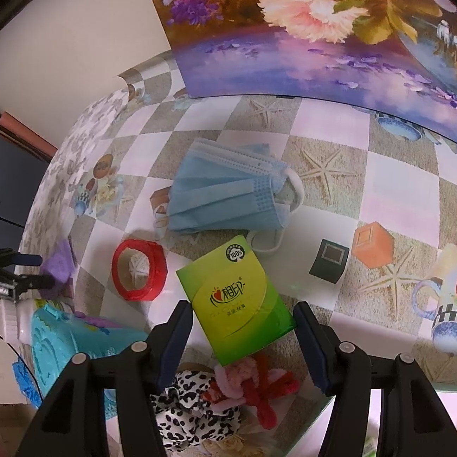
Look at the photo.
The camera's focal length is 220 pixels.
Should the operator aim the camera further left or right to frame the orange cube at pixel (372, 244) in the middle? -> Right.
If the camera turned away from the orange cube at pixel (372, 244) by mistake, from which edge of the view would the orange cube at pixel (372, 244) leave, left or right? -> Right.
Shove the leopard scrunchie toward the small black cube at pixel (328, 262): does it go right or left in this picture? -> Right.
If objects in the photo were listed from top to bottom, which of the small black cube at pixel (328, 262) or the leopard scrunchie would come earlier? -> The small black cube.
